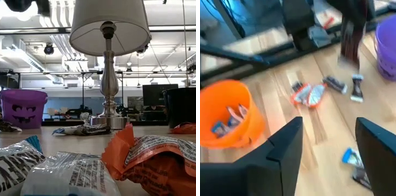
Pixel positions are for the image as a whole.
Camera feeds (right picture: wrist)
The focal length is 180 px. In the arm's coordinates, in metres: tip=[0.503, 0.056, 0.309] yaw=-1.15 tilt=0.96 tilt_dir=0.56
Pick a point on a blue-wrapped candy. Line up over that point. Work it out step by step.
Blue-wrapped candy: at (351, 157)
Where the gripper would land: (350, 188)
Offset right in the picture ≈ 0.006 m
Offset up in the picture ≈ 0.059 m
Picture right, in the arm's axes = (cos(yaw), sin(yaw)) = (cos(-1.15), sin(-1.15)) = (0.408, -0.913)
Picture up, in the arm's axes = (-sin(yaw), cos(yaw)) = (0.913, 0.408)
Move = offset right × picture right + offset up × picture up = 0.006 × (0.408, -0.913) + 0.059 × (0.913, 0.408) = (0.056, 0.019) m
Goal = tip + move = (0.503, 0.056) + (0.056, 0.019) = (0.559, 0.075) m
Distance to move = √(0.056² + 0.019²) = 0.059 m
Already lined up (within 0.02 m)? 0.059 ≥ 0.02, so no
